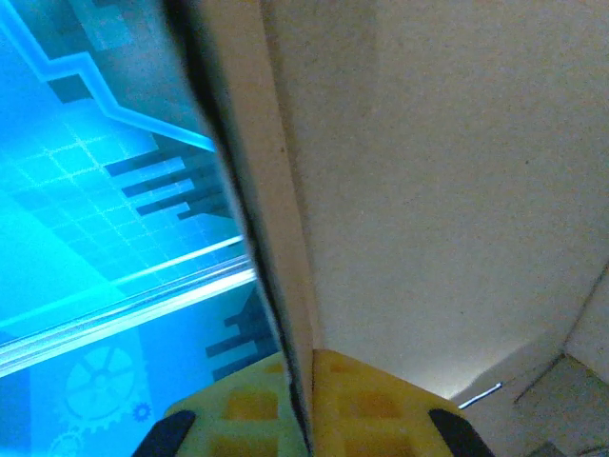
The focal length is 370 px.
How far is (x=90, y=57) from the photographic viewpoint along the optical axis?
0.333 m

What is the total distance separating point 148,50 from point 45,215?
0.840 ft

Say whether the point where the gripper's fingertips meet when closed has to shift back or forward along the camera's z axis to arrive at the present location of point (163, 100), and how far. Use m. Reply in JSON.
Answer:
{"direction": "forward", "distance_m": 0.300}

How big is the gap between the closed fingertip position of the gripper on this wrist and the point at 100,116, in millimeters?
392

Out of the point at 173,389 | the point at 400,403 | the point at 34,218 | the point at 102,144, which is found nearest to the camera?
the point at 400,403

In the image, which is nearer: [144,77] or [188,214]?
[144,77]

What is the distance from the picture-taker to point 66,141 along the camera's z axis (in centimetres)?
39.0

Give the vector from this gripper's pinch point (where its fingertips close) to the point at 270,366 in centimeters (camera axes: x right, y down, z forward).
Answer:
(-0.9, -0.6, -1.3)

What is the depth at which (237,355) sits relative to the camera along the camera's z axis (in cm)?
65.0

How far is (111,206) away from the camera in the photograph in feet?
1.602

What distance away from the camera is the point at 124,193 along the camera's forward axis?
0.478 m

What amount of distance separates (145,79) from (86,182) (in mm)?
157

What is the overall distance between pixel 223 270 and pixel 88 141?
0.356 meters

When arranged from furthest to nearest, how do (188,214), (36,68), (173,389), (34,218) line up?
1. (173,389)
2. (188,214)
3. (34,218)
4. (36,68)

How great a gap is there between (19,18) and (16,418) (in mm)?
621

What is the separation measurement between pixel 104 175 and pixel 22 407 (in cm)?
46.1

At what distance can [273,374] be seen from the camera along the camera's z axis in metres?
0.076

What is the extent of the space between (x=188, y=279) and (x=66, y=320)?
0.226 meters

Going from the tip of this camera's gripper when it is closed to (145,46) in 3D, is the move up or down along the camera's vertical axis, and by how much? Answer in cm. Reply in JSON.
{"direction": "up", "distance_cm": 20.7}

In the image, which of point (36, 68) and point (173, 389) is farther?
point (173, 389)

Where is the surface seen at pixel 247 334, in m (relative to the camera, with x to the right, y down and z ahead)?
(-0.104, 0.184, 0.668)

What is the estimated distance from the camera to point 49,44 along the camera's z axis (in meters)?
0.313

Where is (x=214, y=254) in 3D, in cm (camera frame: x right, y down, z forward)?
(-16.5, 4.0, 67.5)

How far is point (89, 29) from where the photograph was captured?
1.035 feet

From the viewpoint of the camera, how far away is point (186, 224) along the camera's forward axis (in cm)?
57.6

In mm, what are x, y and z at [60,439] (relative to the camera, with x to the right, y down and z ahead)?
(-393, 331, 590)
